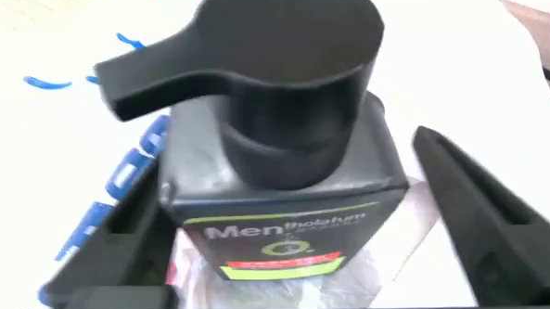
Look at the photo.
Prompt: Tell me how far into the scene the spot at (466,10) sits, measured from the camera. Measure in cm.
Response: Roughly 22.4 centimeters.

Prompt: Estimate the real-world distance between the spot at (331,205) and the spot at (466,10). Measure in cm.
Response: Roughly 23.4 centimeters.

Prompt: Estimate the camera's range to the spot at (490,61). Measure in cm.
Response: Roughly 18.8 centimeters.

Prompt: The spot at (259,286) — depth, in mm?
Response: Roughly 140 millimeters.

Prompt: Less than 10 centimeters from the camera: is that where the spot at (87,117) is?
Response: No.

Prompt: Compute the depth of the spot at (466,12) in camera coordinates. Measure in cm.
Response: Roughly 22.2 centimeters.

